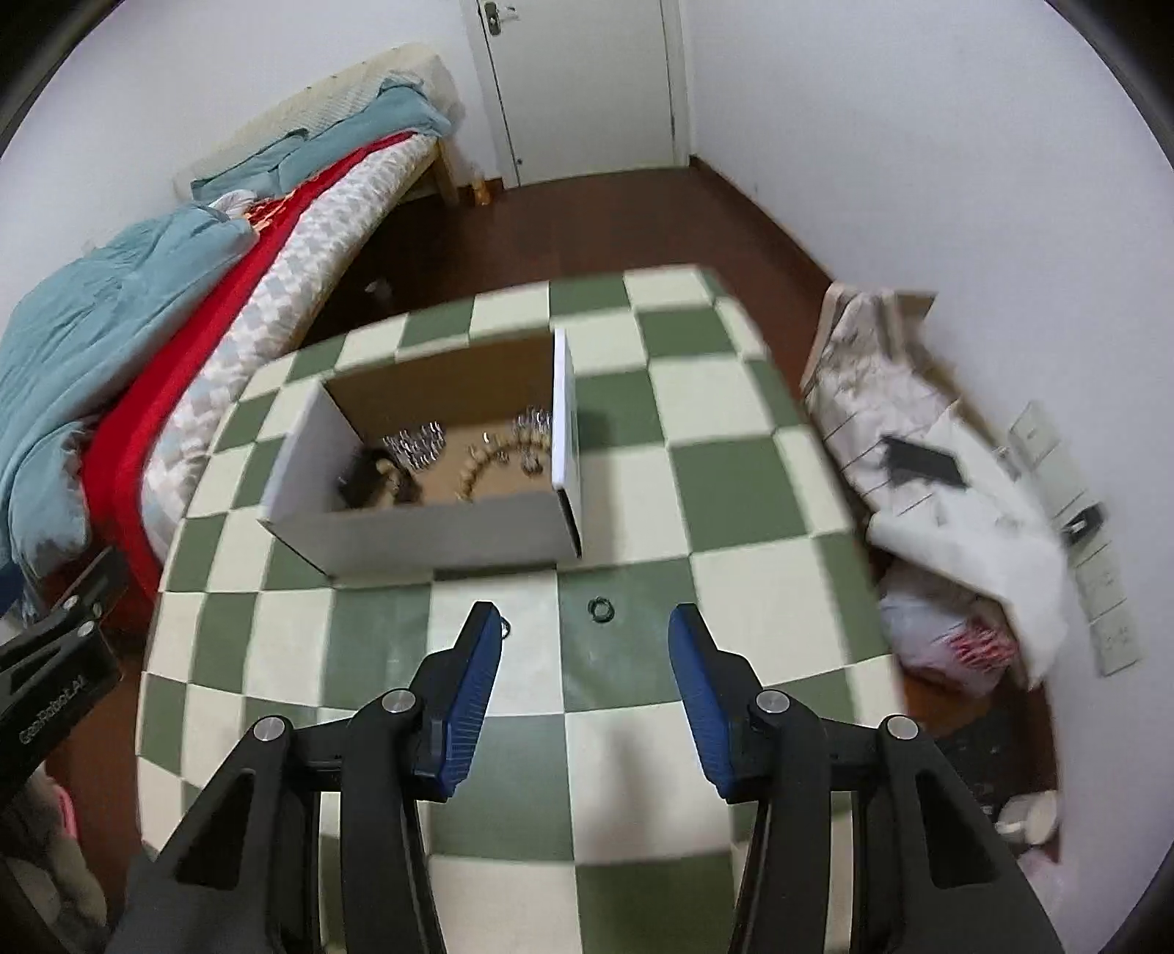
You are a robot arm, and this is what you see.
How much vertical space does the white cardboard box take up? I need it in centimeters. 7.1
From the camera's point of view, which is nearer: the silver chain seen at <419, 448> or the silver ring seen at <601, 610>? silver ring
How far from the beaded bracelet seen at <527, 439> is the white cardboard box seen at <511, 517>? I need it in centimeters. 9.8
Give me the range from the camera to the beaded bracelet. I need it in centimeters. 29.7
